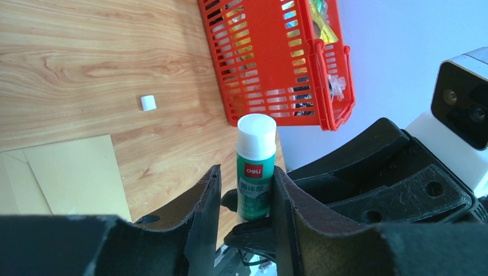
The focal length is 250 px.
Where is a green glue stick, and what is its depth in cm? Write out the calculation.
Pixel: (256, 125)
Edge pixels: (237, 167), (273, 167)
Span in pixels = 273 - 237 = 36 px
True span ≈ 1.8 cm
Depth = focal length × true span / span in pixels = 250 × 1.8 / 36 = 12.5 cm
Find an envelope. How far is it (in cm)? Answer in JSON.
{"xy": [60, 177], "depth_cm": 28.3}
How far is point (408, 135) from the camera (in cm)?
15.6
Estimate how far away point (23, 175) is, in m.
0.256
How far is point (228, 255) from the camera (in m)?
0.523
